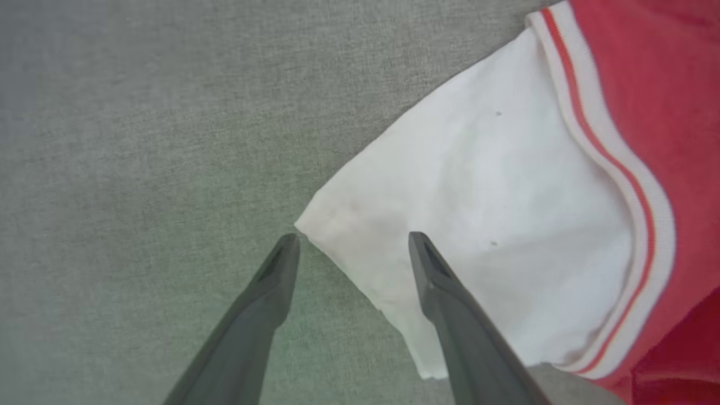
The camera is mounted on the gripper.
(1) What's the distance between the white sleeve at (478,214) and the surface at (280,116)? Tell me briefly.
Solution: Straight line: 3.7 inches.
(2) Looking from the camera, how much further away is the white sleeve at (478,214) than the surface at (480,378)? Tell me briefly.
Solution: Roughly 2.3 inches.
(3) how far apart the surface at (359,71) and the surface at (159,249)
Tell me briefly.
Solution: About 4.8 inches.
